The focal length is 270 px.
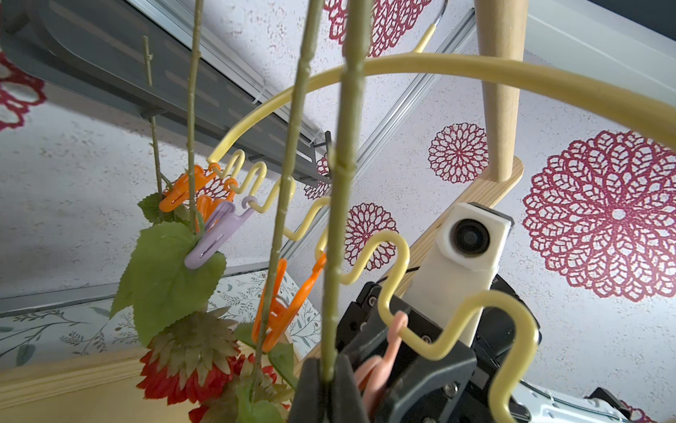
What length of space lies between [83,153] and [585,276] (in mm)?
1014

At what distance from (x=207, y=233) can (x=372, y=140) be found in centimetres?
72.9

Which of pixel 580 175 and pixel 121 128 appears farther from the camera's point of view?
pixel 580 175

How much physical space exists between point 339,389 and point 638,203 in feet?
2.984

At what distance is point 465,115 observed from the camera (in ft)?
2.646

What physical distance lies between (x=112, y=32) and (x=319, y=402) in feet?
0.999

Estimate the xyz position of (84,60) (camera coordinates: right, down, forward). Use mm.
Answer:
(-169, -94, 177)

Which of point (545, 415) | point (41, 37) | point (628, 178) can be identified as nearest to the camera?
point (41, 37)

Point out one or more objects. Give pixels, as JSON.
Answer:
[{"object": "red flower", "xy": [183, 363]}, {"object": "green flower stem", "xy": [343, 189]}]

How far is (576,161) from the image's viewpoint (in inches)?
27.37

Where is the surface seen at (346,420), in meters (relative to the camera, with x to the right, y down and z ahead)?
(0.002, 0.048, 0.064)

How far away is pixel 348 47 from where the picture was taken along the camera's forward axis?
0.205 feet

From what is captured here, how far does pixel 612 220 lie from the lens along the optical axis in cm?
65.9

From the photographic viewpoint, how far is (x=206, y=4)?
315 millimetres

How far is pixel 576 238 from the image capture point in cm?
68.3

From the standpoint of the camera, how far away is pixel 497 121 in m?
0.270

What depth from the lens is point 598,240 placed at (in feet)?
2.188

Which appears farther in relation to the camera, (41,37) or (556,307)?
(556,307)
